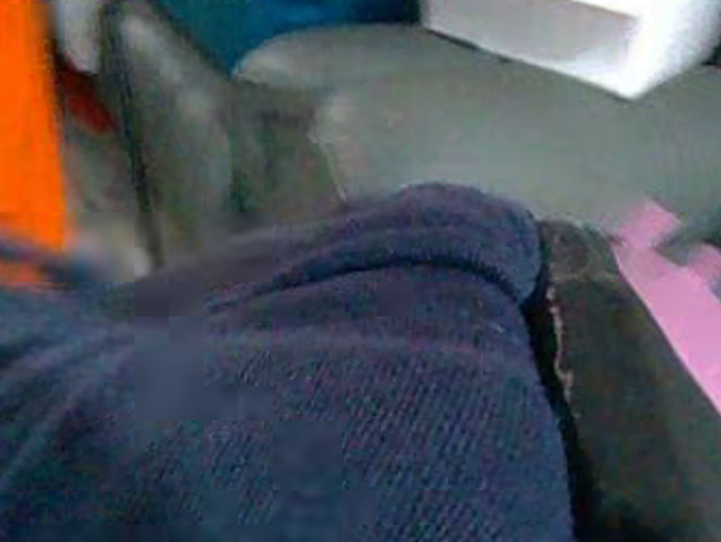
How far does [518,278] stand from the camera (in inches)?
3.07

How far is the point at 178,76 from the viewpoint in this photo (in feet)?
4.005

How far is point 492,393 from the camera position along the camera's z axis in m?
0.064

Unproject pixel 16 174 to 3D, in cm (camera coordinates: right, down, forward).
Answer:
(-31.2, -8.8, 81.5)

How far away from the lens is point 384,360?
0.215 feet

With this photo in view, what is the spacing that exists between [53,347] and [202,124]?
1106mm

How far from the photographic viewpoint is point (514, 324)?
0.074 meters

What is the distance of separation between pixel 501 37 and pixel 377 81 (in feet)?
0.583

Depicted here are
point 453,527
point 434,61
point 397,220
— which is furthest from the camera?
point 434,61

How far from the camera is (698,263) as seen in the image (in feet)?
2.937

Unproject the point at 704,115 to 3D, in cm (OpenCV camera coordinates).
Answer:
(39.5, -17.8, 98.4)

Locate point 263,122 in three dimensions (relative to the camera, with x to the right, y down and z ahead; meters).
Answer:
(-0.115, -0.176, 1.045)

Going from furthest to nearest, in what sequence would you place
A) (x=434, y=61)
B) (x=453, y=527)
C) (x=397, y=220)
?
(x=434, y=61), (x=397, y=220), (x=453, y=527)

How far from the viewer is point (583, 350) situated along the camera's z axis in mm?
72

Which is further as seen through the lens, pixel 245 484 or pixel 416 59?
pixel 416 59

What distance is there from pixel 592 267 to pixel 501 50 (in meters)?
0.969

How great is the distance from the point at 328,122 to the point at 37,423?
83.6 cm

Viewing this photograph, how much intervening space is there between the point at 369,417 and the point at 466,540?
1.1 centimetres

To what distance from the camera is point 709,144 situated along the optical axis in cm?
97.2

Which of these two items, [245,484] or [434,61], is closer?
[245,484]

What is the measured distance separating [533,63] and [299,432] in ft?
3.203

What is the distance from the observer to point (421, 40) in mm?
1025

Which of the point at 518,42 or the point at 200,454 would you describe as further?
the point at 518,42
